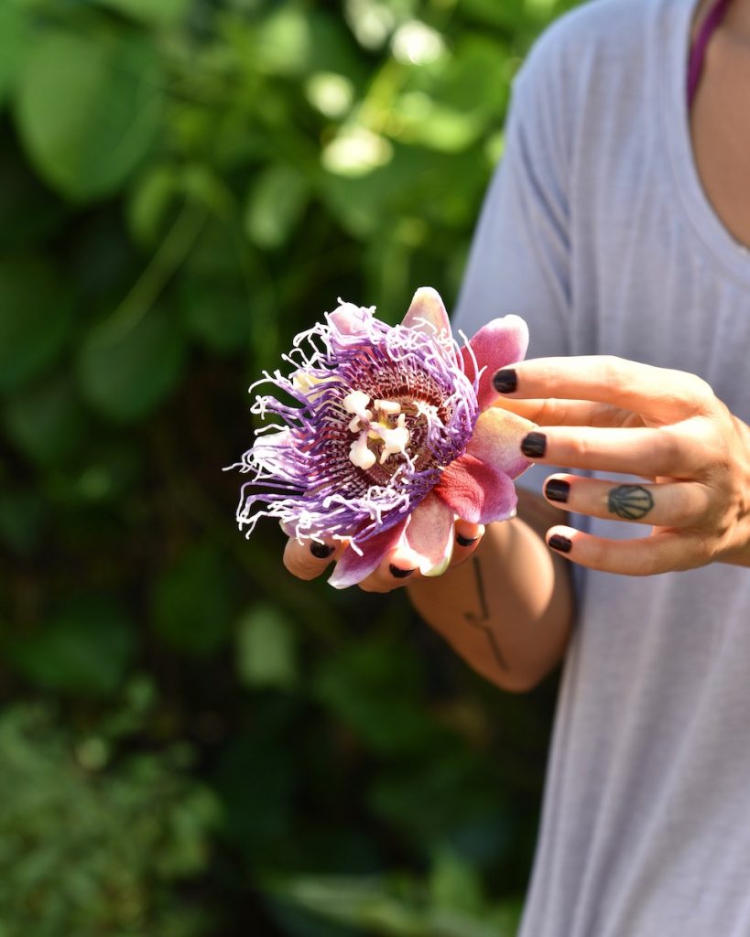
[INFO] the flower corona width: 129mm
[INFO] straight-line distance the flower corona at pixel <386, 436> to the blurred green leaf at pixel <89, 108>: 658mm
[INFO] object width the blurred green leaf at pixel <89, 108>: 98mm
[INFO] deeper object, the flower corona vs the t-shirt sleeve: The t-shirt sleeve
